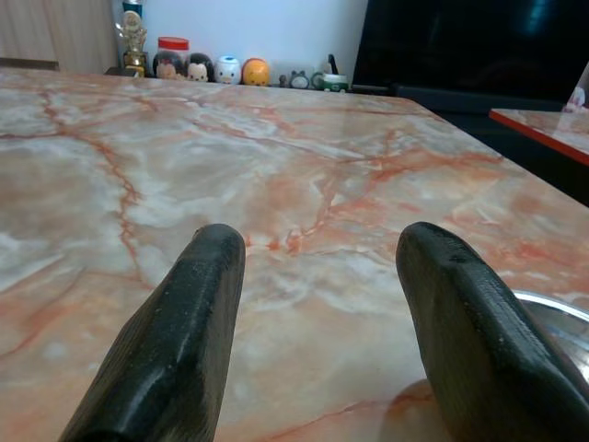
Query: Let me check the distance from the surface at column 129, row 110 to the surface at column 287, row 228. Measure in millimetres. Roughly is fine.
Result: 389 millimeters
Query: Is it the case that the surface at column 567, row 232 lies farther from the camera than the surface at column 292, row 364? True or false?
Result: true
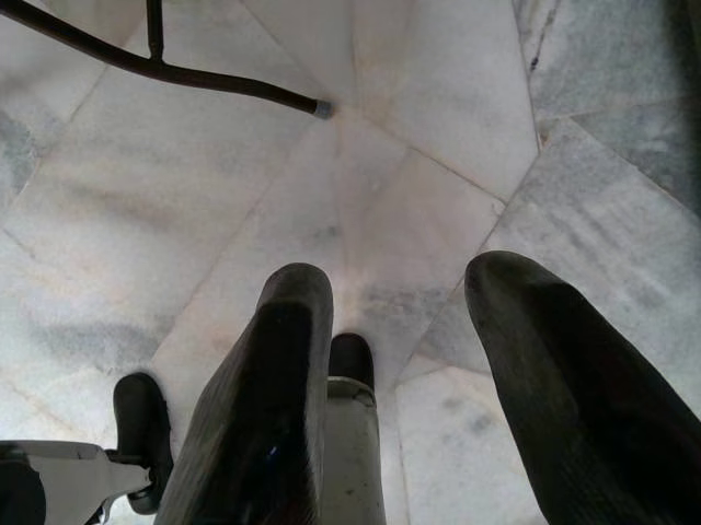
Query: Let me check the distance from the surface at column 116, row 386 to the surface at column 99, row 288. Measure in millimetres. Roughly is fine.
Result: 151 millimeters
